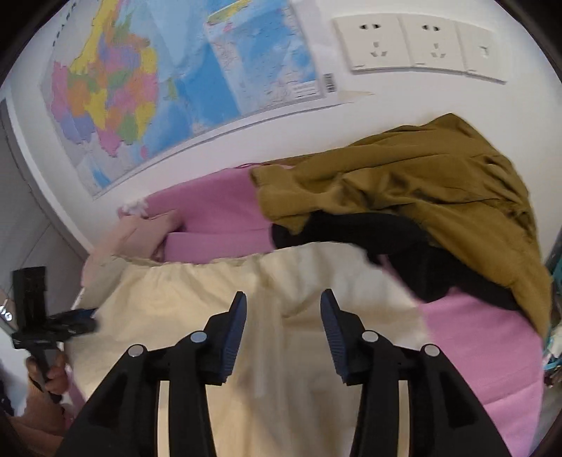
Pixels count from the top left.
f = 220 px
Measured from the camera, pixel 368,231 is 182 millimeters away.
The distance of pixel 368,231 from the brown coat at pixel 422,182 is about 82 millimeters.
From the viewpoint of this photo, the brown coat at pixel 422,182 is 179 millimeters away.
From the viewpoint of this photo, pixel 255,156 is 353 millimeters away.
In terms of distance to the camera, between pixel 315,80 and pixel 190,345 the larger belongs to pixel 315,80.
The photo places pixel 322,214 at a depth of 202 millimeters.
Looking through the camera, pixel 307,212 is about 204 millimeters away.
